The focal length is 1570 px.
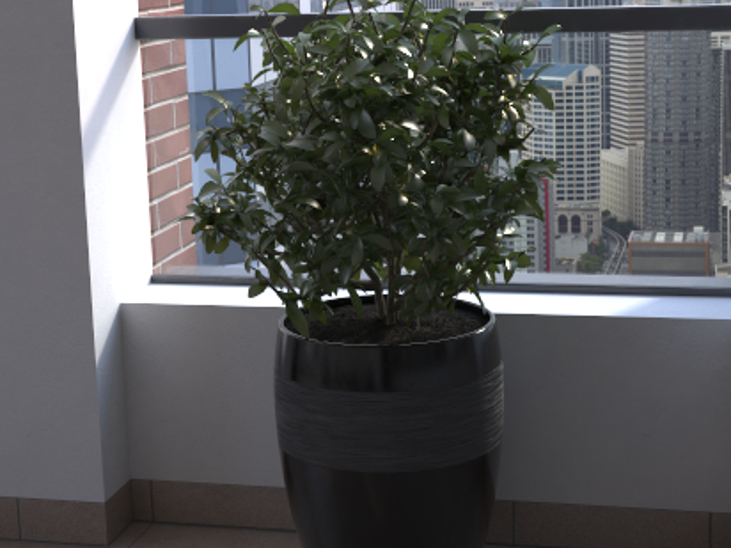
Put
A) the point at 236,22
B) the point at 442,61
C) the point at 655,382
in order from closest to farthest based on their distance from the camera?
the point at 442,61
the point at 655,382
the point at 236,22

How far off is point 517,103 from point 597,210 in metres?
0.51

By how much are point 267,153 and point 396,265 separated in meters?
0.49

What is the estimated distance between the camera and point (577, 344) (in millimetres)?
3187

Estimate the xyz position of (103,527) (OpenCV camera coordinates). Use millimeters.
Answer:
(-557, 539, 3357)

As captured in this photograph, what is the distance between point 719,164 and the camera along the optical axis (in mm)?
3238

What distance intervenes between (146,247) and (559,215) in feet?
3.05

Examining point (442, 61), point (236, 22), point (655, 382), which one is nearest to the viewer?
point (442, 61)

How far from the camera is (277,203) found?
2743mm

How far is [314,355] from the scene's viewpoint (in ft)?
9.36

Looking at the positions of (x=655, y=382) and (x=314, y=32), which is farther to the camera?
(x=655, y=382)

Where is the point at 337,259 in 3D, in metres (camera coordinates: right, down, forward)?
(-0.05, -0.03, 2.76)

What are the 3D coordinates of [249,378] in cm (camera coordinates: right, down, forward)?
(-25, 22, 337)

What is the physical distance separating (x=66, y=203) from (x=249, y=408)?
0.59 m

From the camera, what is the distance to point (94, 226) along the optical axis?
3.25 meters

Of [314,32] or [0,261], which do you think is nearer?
[314,32]

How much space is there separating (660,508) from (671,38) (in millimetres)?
956

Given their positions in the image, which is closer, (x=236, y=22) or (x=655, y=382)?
(x=655, y=382)

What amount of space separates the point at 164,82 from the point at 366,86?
3.41 ft

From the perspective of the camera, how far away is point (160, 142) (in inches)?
138

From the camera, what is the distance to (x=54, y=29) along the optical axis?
3136 millimetres

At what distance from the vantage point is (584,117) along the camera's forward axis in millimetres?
3280

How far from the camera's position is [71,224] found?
3221 millimetres
